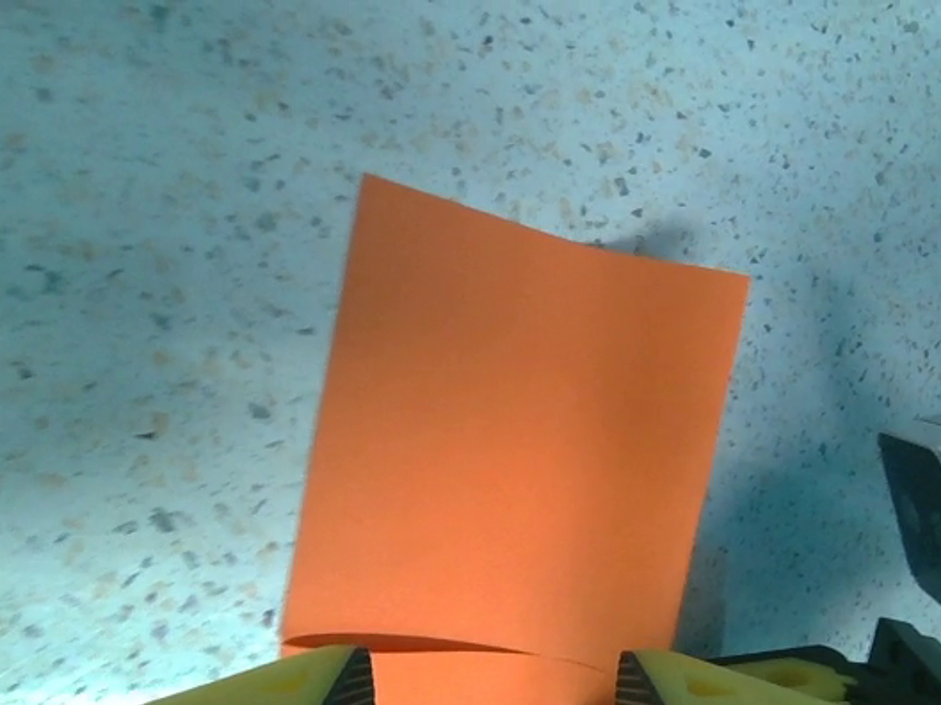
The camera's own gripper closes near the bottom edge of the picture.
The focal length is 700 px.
[request] From the fingertips, how far forward (along the gripper axis) is the orange paper seen at (527, 387), in cm? Round it. Write numbers in words.
[reply] Eight centimetres.
